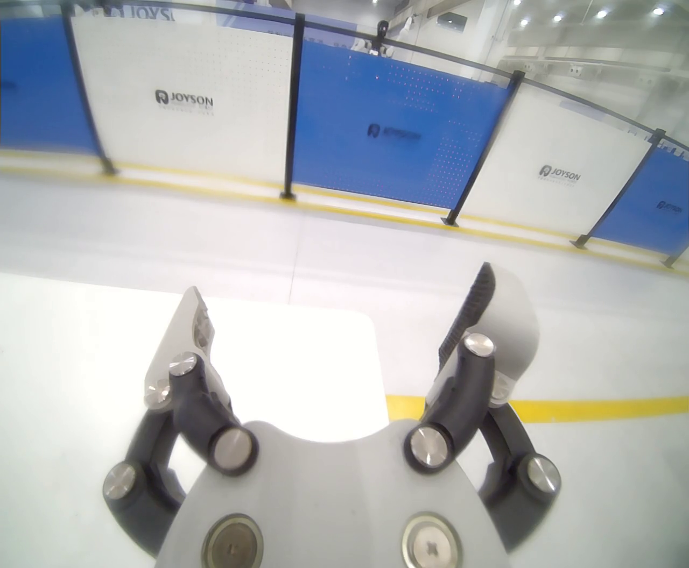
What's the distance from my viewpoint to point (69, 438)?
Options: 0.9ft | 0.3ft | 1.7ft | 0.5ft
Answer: 0.9ft
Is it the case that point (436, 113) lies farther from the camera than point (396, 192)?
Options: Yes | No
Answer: No
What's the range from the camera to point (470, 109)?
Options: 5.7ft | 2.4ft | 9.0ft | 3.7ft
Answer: 5.7ft
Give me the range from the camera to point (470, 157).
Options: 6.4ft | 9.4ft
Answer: 6.4ft
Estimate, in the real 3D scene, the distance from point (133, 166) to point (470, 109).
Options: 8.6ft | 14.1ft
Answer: 8.6ft
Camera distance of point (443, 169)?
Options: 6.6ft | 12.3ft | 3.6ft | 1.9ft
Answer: 6.6ft
